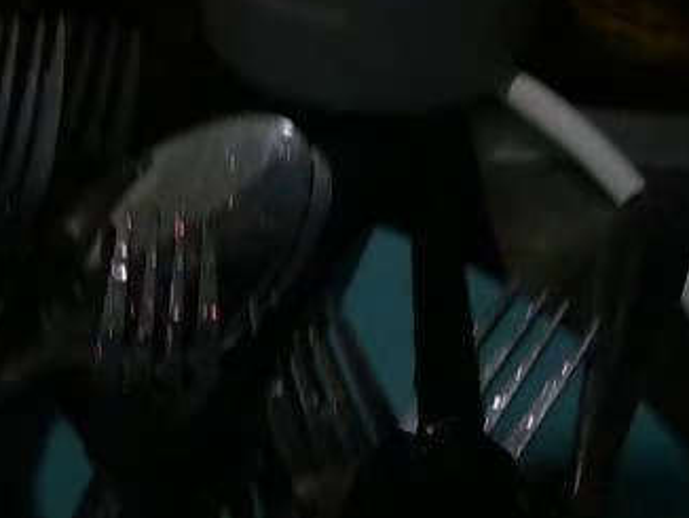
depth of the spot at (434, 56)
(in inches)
10.0in
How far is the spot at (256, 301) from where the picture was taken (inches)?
5.1in
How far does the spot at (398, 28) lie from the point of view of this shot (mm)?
245mm
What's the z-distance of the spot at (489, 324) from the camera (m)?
0.128m
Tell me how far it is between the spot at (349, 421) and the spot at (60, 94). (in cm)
11.4cm
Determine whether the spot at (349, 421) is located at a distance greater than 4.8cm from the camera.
yep
